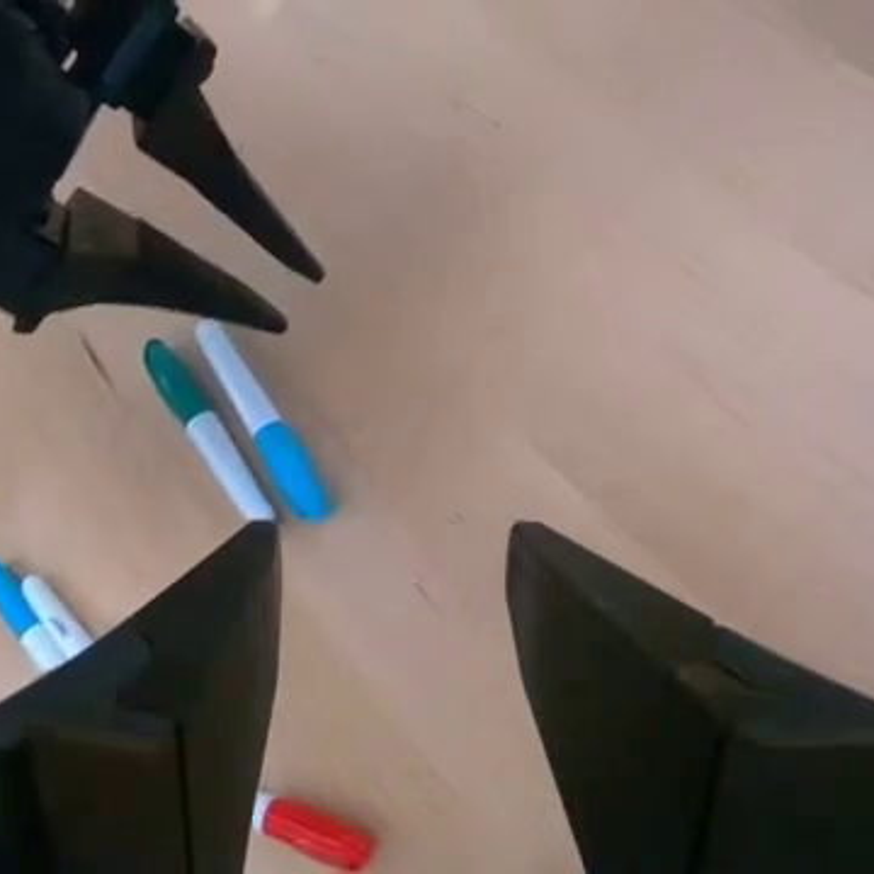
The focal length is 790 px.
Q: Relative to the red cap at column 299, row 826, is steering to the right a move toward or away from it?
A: away from
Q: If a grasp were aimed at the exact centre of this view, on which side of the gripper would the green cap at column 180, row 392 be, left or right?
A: left
